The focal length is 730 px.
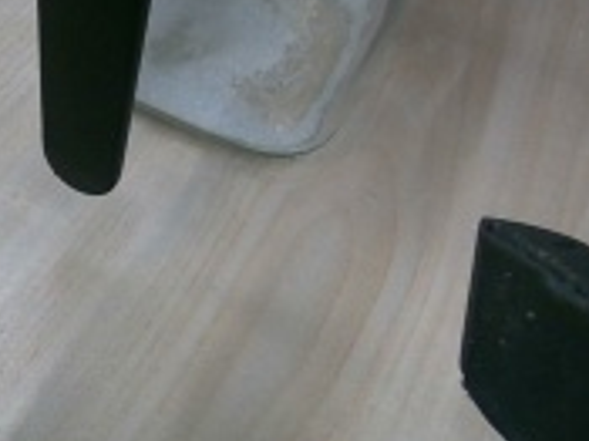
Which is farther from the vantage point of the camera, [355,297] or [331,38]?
[331,38]

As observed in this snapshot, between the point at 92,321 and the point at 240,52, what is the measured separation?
0.080m

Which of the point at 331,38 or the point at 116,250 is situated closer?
the point at 116,250

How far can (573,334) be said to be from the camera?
84mm

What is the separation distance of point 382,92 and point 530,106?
3.7cm

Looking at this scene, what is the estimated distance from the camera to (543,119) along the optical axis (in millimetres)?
192

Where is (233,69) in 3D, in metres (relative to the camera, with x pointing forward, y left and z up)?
(0.178, 0.015, 0.037)

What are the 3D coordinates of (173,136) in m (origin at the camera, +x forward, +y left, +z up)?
(0.166, 0.028, 0.019)

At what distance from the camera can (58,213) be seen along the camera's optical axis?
148 millimetres

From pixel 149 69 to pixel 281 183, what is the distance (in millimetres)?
43

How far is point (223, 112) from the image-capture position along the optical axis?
168mm

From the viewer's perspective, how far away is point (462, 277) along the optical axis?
0.531 ft

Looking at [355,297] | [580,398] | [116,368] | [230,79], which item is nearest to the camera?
[580,398]

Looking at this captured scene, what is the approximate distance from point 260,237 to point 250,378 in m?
0.032

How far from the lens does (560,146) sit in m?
0.188

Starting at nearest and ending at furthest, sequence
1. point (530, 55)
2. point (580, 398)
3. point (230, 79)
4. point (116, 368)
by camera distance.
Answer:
point (580, 398), point (116, 368), point (230, 79), point (530, 55)

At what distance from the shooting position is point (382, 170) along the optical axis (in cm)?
17.3

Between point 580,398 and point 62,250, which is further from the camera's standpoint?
point 62,250

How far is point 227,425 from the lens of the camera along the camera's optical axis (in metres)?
0.133

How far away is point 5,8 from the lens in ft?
0.578

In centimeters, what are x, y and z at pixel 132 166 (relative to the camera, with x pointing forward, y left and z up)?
(15.9, 3.6, 1.2)

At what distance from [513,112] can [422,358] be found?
7.3cm

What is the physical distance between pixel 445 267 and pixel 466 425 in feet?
0.110
